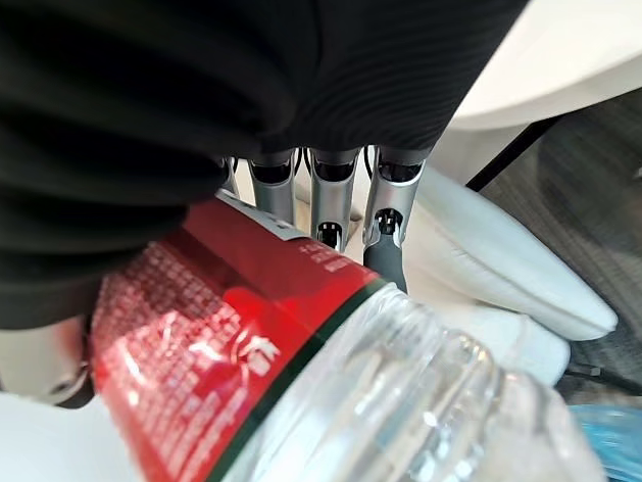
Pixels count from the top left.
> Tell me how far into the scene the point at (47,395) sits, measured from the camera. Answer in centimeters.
7.2 cm
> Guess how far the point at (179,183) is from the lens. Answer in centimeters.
5.5 cm
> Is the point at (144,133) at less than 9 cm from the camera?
yes
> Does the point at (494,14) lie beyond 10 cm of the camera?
no
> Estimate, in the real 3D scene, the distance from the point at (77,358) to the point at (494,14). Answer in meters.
0.113 m
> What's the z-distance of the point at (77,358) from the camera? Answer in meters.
0.072 m
